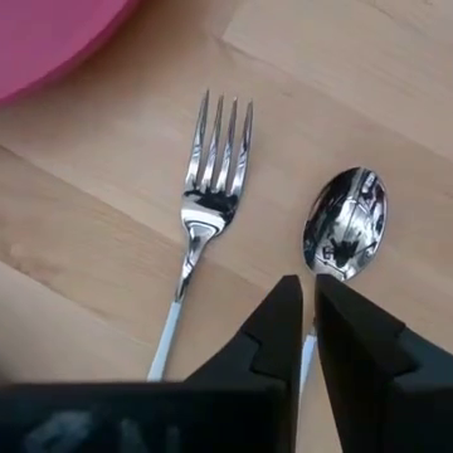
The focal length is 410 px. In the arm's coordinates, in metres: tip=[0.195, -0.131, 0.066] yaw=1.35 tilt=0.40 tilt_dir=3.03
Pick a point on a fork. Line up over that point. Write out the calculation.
Fork: at (210, 189)
Spot straight below the gripper: (304, 275)
Offset right in the picture ≈ -0.042 m
Offset up in the picture ≈ 0.040 m
Picture right, in the arm's axes = (cos(yaw), sin(yaw)) = (cos(1.35), sin(1.35)) = (0.219, 0.976)
Picture up, in the arm's axes = (-sin(yaw), cos(yaw)) = (-0.976, 0.219)
Move = offset right * picture right + offset up * picture up = -0.042 * (0.219, 0.976) + 0.040 * (-0.976, 0.219) = (-0.048, -0.032) m
New position = tip + move = (0.195, -0.131) + (-0.048, -0.032) = (0.147, -0.163) m
Length of the move = sqrt((-0.048)^2 + (-0.032)^2) = 0.058 m
Already lined up (within 0.02 m)? 0.058 >= 0.02, so no
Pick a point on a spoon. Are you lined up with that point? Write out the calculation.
Spoon: at (346, 239)
Spot straight below the gripper: (304, 275)
Offset right in the picture ≈ 0.018 m
Offset up in the picture ≈ 0.016 m
Picture right, in the arm's axes = (cos(yaw), sin(yaw)) = (cos(1.35), sin(1.35)) = (0.219, 0.976)
Picture up, in the arm's axes = (-sin(yaw), cos(yaw)) = (-0.976, 0.219)
Move = offset right * picture right + offset up * picture up = 0.018 * (0.219, 0.976) + 0.016 * (-0.976, 0.219) = (-0.012, 0.021) m
New position = tip + move = (0.195, -0.131) + (-0.012, 0.021) = (0.183, -0.110) m
Length of the move = sqrt((-0.012)^2 + 0.021^2) = 0.024 m
Lined up (within 0.02 m)? 0.024 >= 0.02, so no
